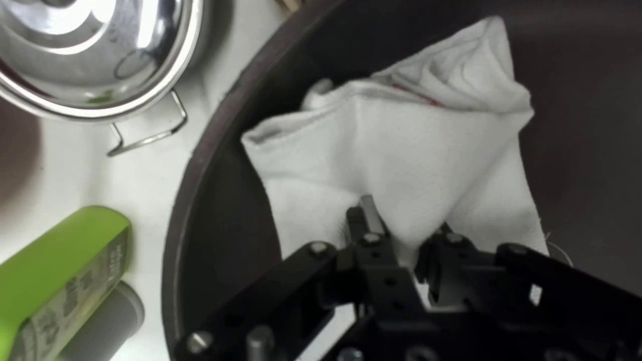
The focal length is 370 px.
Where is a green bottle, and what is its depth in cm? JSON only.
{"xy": [61, 275], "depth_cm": 14.9}
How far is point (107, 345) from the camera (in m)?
0.189
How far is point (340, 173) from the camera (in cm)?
15.5
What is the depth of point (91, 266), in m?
0.166
